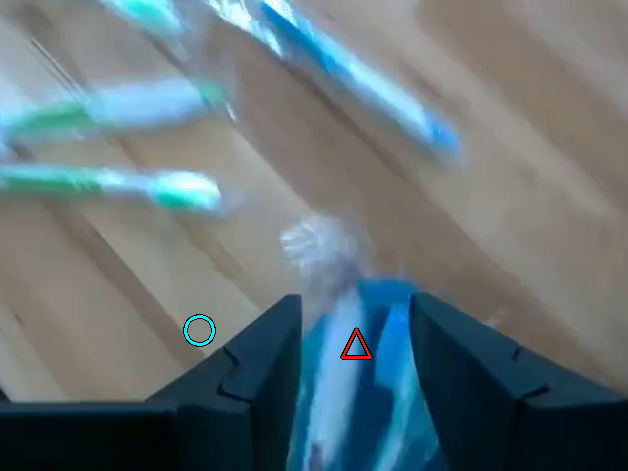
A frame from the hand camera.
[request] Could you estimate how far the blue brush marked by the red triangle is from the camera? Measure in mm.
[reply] 192 millimetres.
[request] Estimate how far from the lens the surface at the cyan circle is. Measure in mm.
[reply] 211 millimetres.
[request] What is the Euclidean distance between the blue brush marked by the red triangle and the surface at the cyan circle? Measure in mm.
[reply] 78 millimetres.
